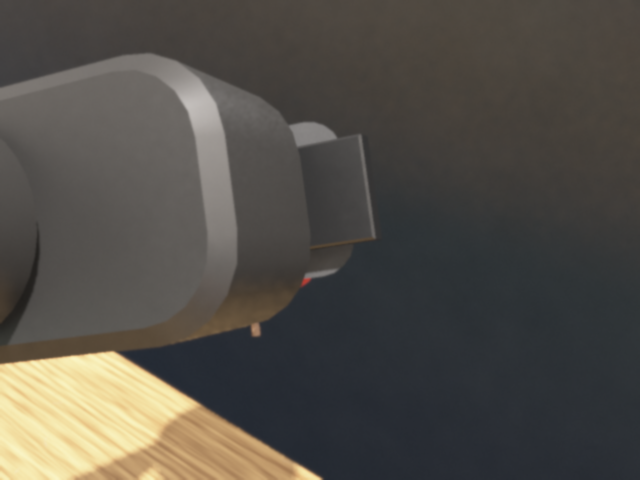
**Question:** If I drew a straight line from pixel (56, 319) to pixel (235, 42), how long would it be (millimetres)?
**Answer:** 525mm

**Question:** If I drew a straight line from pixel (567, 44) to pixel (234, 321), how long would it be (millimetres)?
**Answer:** 376mm

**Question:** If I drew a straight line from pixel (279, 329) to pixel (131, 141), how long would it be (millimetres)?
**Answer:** 626mm

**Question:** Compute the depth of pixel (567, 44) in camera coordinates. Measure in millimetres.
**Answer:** 454mm

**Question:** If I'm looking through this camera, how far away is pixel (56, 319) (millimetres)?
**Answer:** 133mm

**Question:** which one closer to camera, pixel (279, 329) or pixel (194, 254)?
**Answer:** pixel (194, 254)

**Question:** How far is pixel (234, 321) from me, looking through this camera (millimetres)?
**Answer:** 141mm

